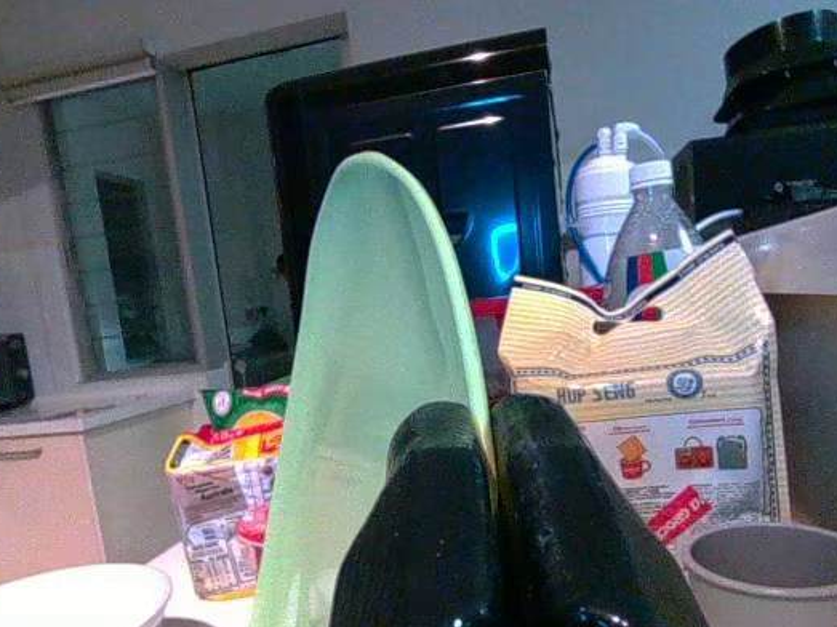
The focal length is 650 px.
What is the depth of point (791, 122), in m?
0.87
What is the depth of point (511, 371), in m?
0.39
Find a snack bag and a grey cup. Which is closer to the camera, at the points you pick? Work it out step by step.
Snack bag: pixel (669, 395), depth ≈ 35.5 cm
Grey cup: pixel (783, 591), depth ≈ 28.2 cm
Depths: 28.2 < 35.5
Closer: grey cup
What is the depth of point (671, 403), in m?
0.35
